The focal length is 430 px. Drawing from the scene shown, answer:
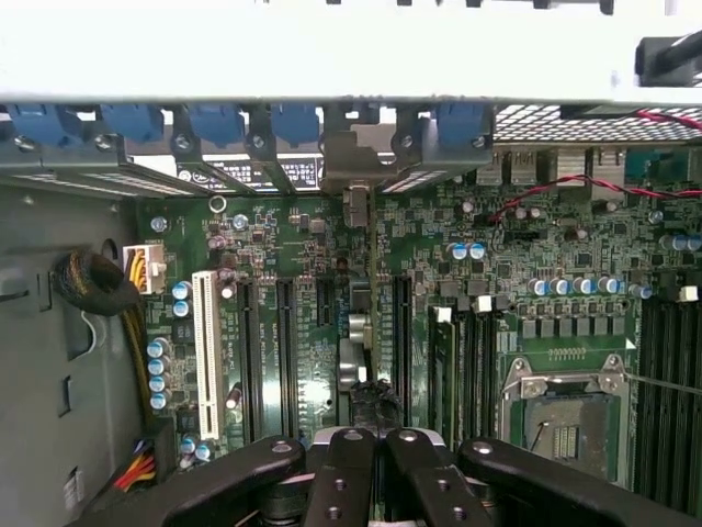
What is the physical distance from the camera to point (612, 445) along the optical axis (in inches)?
9.78

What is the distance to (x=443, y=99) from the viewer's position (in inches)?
3.11

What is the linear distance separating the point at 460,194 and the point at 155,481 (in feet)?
0.696

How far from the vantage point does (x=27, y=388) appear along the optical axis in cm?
14.8

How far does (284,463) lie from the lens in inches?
3.56

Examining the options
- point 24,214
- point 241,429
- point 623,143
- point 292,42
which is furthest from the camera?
point 241,429

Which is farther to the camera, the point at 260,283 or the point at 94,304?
the point at 260,283

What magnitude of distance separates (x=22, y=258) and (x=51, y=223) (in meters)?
0.020

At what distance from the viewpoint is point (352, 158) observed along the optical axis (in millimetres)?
124

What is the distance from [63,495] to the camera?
0.544 ft

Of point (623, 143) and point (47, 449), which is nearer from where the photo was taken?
point (47, 449)

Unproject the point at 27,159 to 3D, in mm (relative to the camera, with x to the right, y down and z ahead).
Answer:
(-86, -29, 114)

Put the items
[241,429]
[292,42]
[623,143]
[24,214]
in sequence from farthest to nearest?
[241,429] → [623,143] → [24,214] → [292,42]

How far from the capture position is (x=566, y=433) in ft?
0.804

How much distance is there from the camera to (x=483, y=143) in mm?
120

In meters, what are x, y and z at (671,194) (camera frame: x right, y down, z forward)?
(0.178, -0.041, 0.237)

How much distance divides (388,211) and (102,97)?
16.8cm

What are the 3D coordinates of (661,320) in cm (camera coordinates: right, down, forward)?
(17.8, 2.9, 24.3)

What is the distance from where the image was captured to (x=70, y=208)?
173mm

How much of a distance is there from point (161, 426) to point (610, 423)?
24.8 cm

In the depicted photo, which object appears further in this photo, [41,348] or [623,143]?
[623,143]

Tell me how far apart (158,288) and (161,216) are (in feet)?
0.121
